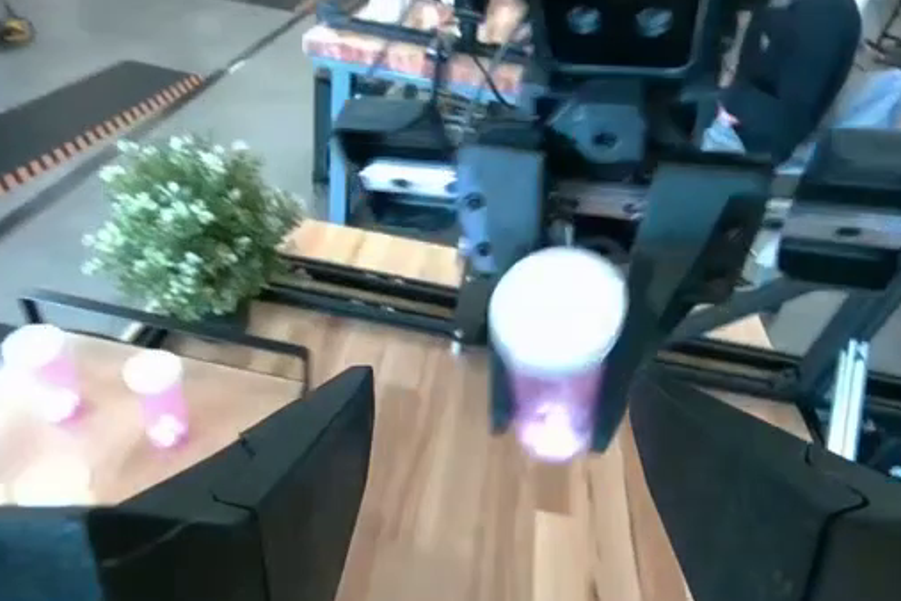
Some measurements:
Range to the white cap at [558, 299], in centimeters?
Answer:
12.0 centimeters
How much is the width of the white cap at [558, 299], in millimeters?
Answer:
29 millimeters
